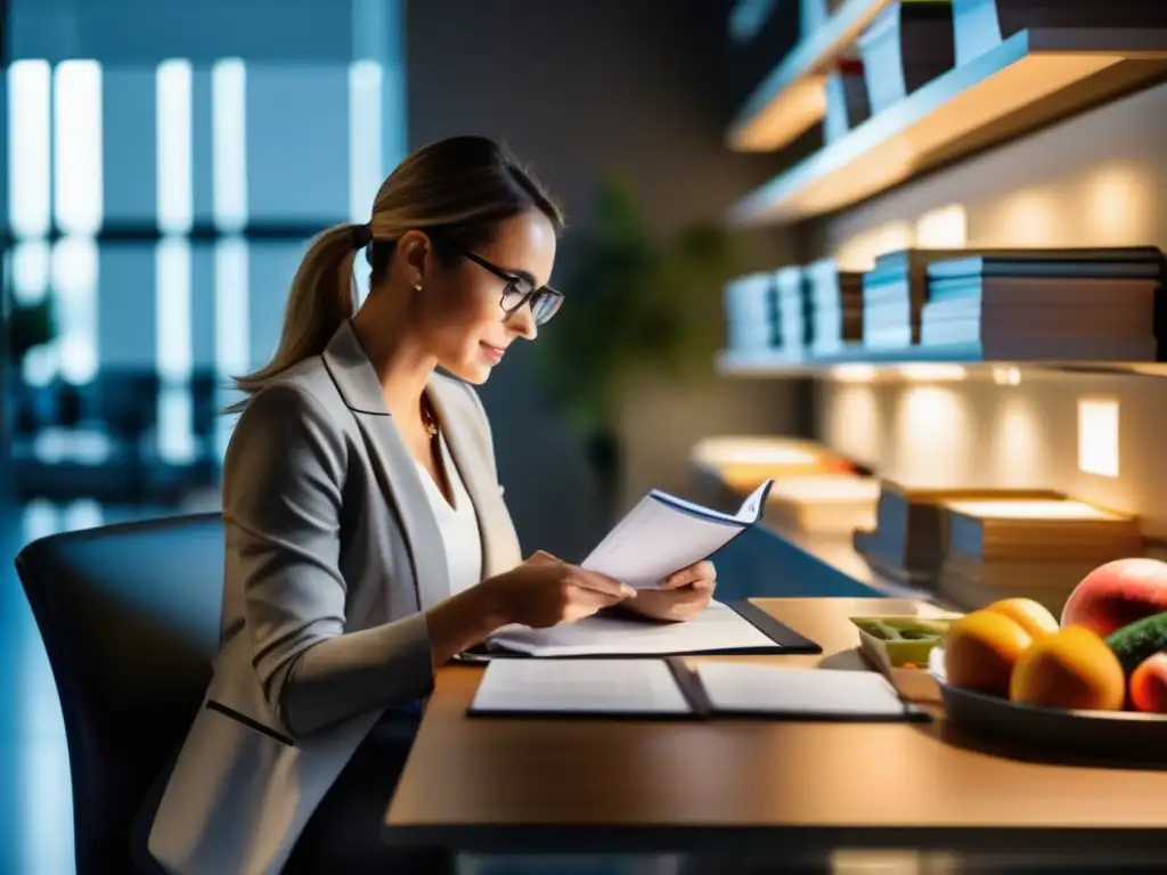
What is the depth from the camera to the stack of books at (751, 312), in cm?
408.2
